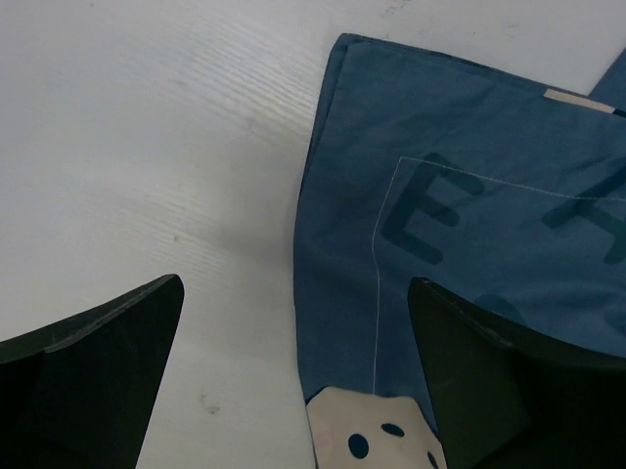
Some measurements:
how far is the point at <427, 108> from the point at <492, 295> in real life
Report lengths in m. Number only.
0.122
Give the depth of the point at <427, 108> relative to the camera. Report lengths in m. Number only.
0.212
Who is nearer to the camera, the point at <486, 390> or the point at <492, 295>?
point at <486, 390>
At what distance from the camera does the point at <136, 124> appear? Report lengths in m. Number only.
0.206
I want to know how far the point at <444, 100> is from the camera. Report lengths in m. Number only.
0.211
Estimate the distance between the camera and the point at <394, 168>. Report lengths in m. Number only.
0.219
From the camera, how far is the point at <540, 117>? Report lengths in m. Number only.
0.216
